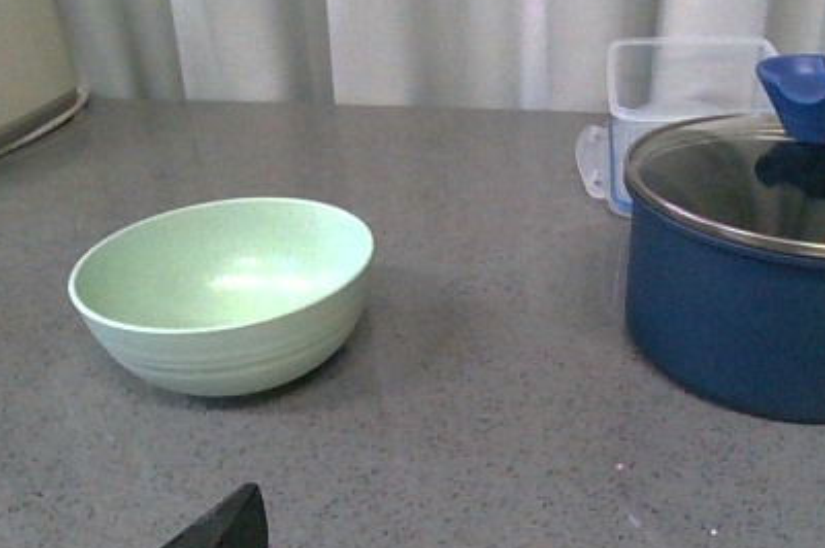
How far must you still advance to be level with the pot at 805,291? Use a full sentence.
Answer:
Looking down the gripper's axis, the fingertips are behind the pot at 805,291 by 21.7 centimetres.
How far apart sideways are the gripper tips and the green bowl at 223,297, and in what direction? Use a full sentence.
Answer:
Relative to the jaws, the side-to-side position of the green bowl at 223,297 is 16.9 centimetres to the left.
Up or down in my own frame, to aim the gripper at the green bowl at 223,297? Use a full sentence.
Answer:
To aim directly at the green bowl at 223,297, the end effector must shift, in its own frame, down.
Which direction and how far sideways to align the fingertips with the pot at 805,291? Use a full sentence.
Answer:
Measured sideways from the fingers, the position of the pot at 805,291 is 10.6 centimetres to the right.
